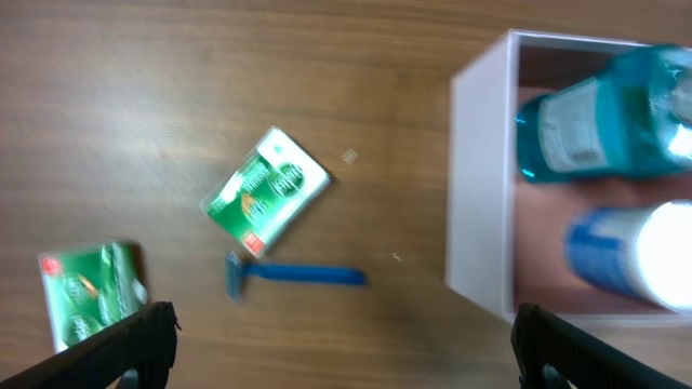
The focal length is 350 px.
Which way across the photo must the green soap packet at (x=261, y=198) be dragged so that it reaches the blue mouthwash bottle? Pick right or left.
(a) right
(b) left
-> a
To head to the green soap packet, should the blue mouthwash bottle move down or up in the image?
(a) down
(b) up
-> a
Is the green soap packet small enough across to fit between gripper fingers set to 0.03 m?
(a) No
(b) Yes
-> a
